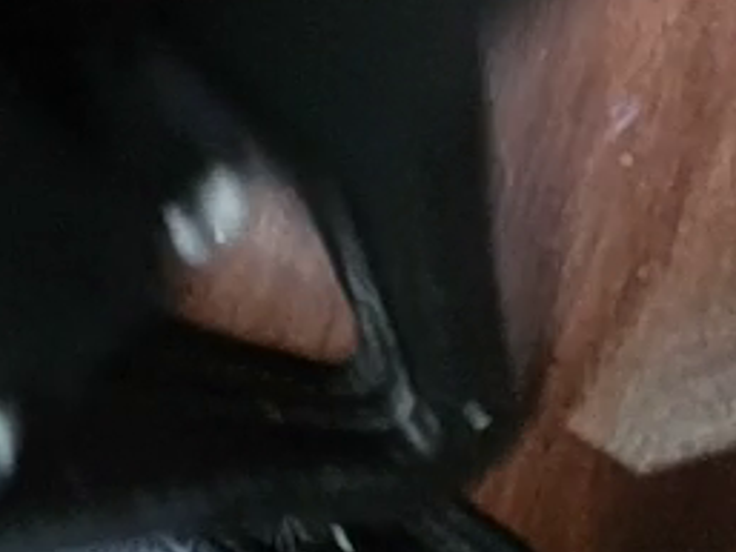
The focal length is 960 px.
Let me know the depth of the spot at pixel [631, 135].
10.5 cm
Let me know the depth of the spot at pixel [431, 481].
9.8 cm
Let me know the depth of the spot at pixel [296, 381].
9.7 cm
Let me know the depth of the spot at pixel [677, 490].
10.3 cm
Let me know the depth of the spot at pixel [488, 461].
10.3 cm
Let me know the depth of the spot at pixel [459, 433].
9.7 cm
